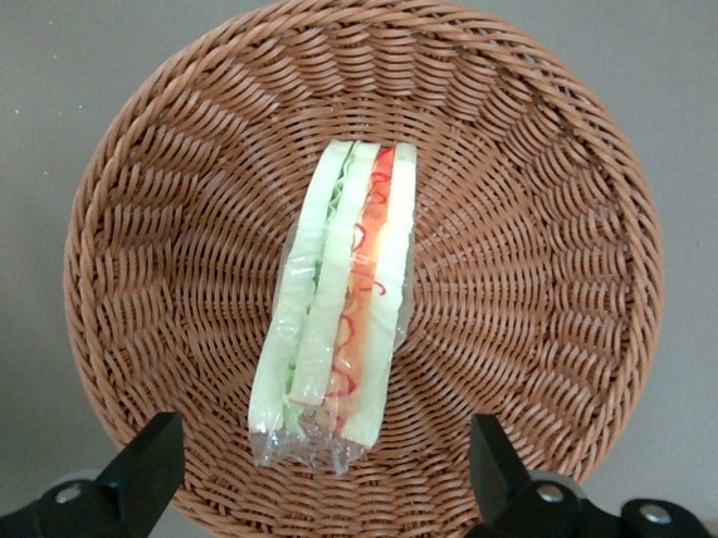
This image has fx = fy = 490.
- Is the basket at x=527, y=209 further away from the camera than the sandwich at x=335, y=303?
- yes
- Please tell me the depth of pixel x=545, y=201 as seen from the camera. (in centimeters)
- 26.7 centimeters
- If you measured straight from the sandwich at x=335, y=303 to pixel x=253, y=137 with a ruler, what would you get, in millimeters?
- 124 millimeters
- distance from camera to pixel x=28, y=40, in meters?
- 0.272 meters
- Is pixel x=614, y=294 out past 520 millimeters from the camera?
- no
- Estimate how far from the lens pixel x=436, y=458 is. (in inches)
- 11.5 inches
